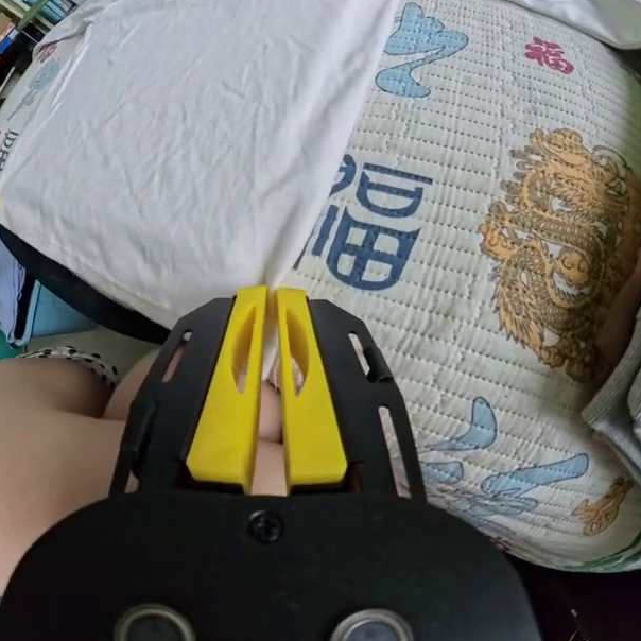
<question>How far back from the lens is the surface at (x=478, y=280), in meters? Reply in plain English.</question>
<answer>The surface at (x=478, y=280) lies at roughly 0.252 meters from the camera.</answer>
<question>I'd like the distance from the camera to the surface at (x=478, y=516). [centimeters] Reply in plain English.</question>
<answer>The depth of the surface at (x=478, y=516) is 28.3 centimeters.</answer>
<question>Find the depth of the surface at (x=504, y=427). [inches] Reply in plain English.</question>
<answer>The surface at (x=504, y=427) lies at roughly 9.7 inches from the camera.</answer>
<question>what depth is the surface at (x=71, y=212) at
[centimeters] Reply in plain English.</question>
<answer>Seen from the camera, the surface at (x=71, y=212) lies at a depth of 34.7 centimeters.</answer>
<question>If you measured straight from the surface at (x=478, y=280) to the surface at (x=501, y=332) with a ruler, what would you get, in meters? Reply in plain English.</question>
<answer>Measured point to point, the surface at (x=478, y=280) and the surface at (x=501, y=332) are 0.050 meters apart.</answer>
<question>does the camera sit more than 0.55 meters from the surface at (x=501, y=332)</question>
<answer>No.</answer>
